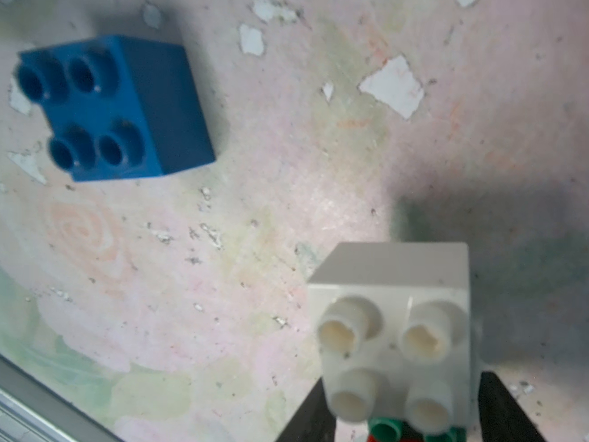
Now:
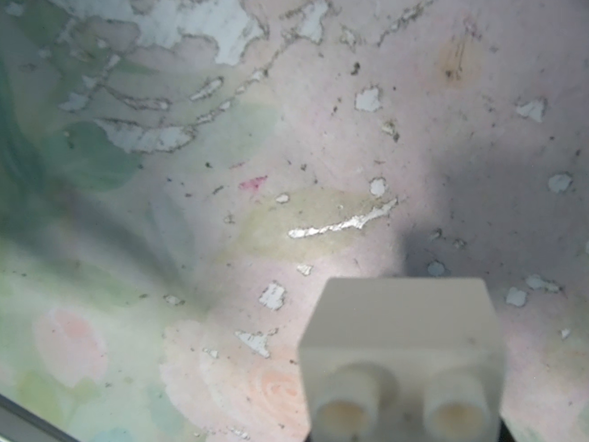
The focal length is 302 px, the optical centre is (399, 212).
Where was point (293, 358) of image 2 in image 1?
[68, 184]
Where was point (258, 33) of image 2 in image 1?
out of view
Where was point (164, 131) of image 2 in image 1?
out of view
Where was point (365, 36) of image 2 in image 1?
out of view
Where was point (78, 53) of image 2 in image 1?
out of view
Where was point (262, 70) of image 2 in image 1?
out of view
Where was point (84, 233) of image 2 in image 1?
out of view
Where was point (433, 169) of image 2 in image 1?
out of view
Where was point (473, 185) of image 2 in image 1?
out of view
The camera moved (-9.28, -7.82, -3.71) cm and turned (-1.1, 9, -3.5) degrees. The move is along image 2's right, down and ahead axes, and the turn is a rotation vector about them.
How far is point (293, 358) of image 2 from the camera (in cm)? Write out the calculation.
In image 1: (68, 184)
Lens distortion: small, but non-square pixels can throw off triangulation
Depth by eye ≈ 12.8 cm
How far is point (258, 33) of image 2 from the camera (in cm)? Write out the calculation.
In image 1: out of view, so can't triangulate
Depth by eye ≈ 8.8 cm
